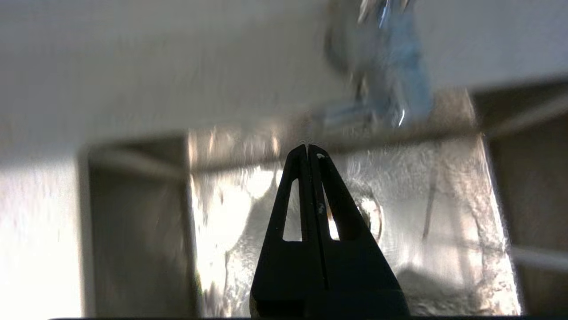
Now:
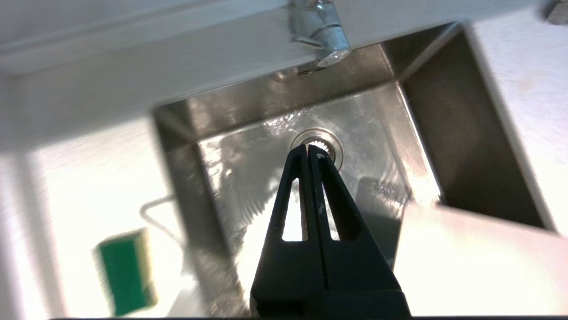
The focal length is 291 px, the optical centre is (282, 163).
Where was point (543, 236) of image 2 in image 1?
out of view
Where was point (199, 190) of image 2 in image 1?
[169, 254]
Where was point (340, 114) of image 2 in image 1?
[387, 170]
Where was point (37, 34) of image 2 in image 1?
out of view
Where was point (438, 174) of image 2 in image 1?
[522, 283]
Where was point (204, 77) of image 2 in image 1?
[174, 112]
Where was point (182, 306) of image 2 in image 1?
out of view
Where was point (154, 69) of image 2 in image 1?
[98, 89]
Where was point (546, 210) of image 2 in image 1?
out of view
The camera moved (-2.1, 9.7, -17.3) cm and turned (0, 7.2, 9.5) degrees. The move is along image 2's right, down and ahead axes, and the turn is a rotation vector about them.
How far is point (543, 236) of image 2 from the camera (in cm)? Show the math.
Match in image 1: out of view, so can't triangulate
Depth by eye ~ 40.5 cm
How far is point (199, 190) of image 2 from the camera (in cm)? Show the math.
Match in image 1: (169, 254)
Lens distortion: small
With the camera's turn undone = (169, 254) rotated by (0, -7.2, -9.5) degrees = (143, 281)
Parallax in y = 281 - 190 = 91 px
Pixels from centre = 281 - 163 = 118 px
Depth = (focal length * move down - pixels from centre * move ahead) / parallax = (291 * 9.7 - 118 * (-17.3)) / 91 = (2822.7 - (-2041.4)) / 91 = 4864.1 / 91 = 53.5 cm
